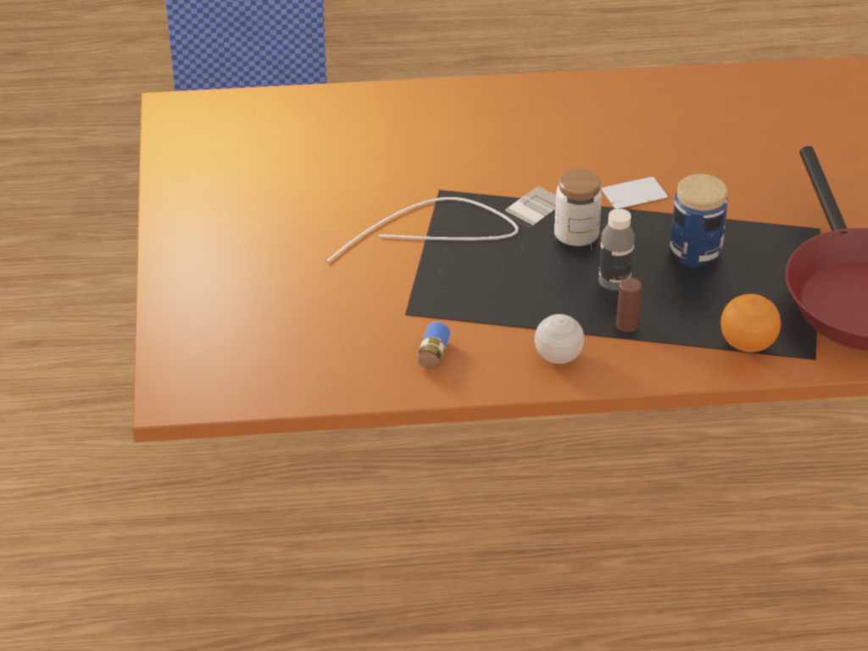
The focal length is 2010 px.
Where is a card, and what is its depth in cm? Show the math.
Location: (634, 192)
Edge pixels: (608, 198), (660, 187)
Size in the image = sqrt((660 - 608)**2 + (198 - 187)**2) = 53 px
Actual size ~ 8.4 cm
Depth = focal length * actual size / size in the image = 2010 * 8.4 / 53 = 318.6 cm
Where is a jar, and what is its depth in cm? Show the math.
Location: (698, 220)
Edge pixels: (693, 266), (704, 175)
Size in the image = sqrt((704 - 693)**2 + (266 - 175)**2) = 92 px
Actual size ~ 13.1 cm
Depth = focal length * actual size / size in the image = 2010 * 13.1 / 92 = 286.2 cm
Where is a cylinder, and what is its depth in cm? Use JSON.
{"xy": [628, 304], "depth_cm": 275.0}
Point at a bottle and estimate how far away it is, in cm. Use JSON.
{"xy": [616, 250], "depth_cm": 280.4}
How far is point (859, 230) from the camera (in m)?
2.886
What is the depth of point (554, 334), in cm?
269.3
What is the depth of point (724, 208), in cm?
283.2
